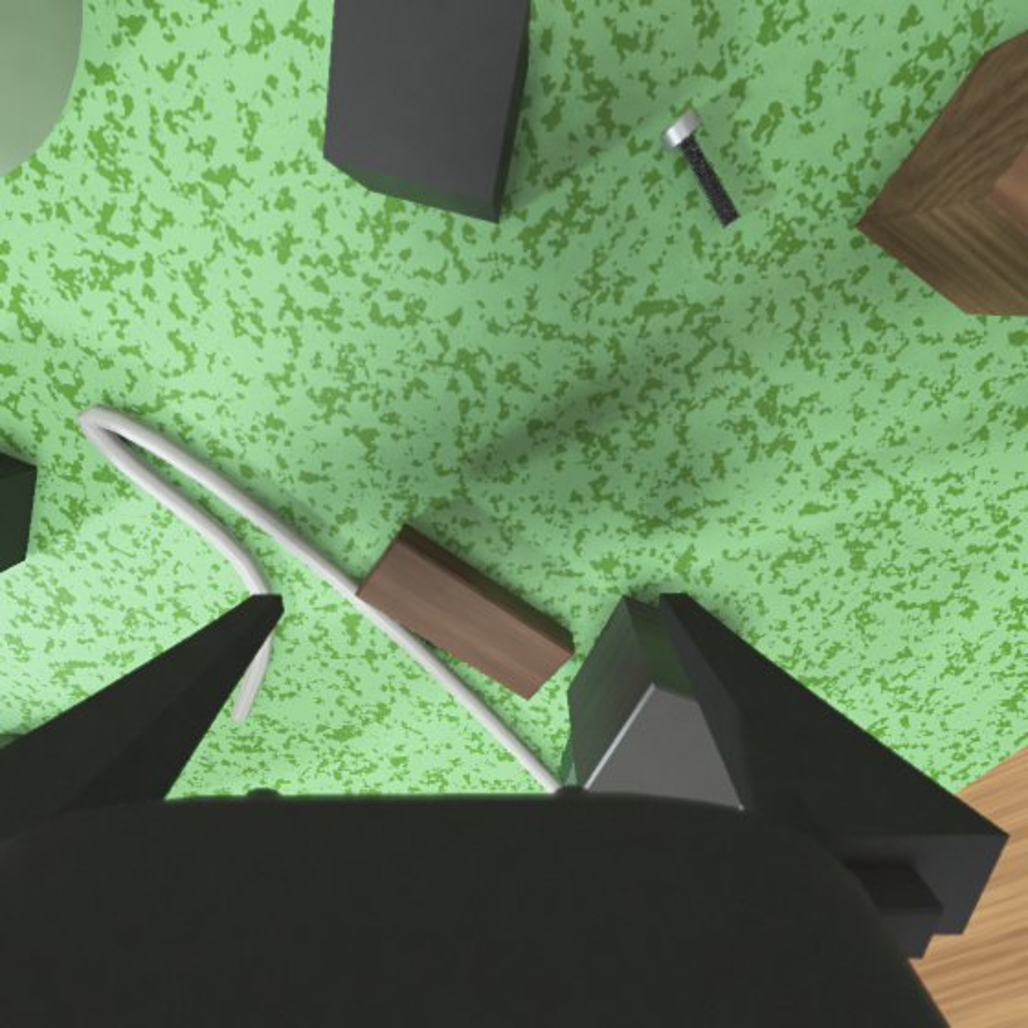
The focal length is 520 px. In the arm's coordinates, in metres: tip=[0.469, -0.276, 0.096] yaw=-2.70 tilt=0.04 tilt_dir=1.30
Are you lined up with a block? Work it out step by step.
Block: at (465, 614)
Spot straight below the gripper: (480, 547)
Offset right in the image ≈ -0.004 m
Offset up in the image ≈ -0.018 m
Image right, in the arm's axes = (cos(yaw), sin(yaw)) = (cos(-2.70), sin(-2.70)) = (-0.904, -0.427)
Image up, in the arm's axes = (-sin(yaw), cos(yaw)) = (0.427, -0.904)
Move = offset right × image right + offset up × image up = -0.004 × (-0.904, -0.427) + (-0.018) × (0.427, -0.904) = (-0.004, 0.018) m
New position = tip + move = (0.469, -0.276) + (-0.004, 0.018) = (0.465, -0.258) m
Length of the move = √((-0.004)² + 0.018²) = 0.018 m
Lined up (within 0.02 m)? 0.018 < 0.02, so yes
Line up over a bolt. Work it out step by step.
Bolt: at (700, 164)
Spot straight below the gripper: (480, 547)
Offset right in the image ≈ 0.056 m
Offset up in the image ≈ 0.106 m
Image right, in the arm's axes = (cos(yaw), sin(yaw)) = (cos(-2.70), sin(-2.70)) = (-0.904, -0.427)
Image up, in the arm's axes = (-sin(yaw), cos(yaw)) = (0.427, -0.904)
Move = offset right × image right + offset up × image up = 0.056 × (-0.904, -0.427) + 0.106 × (0.427, -0.904) = (-0.005, -0.120) m
New position = tip + move = (0.469, -0.276) + (-0.005, -0.120) = (0.464, -0.396) m
Length of the move = √((-0.005)² + (-0.120)²) = 0.120 m
Lined up before moving (within 0.02 m)? 0.120 ≥ 0.02, so no
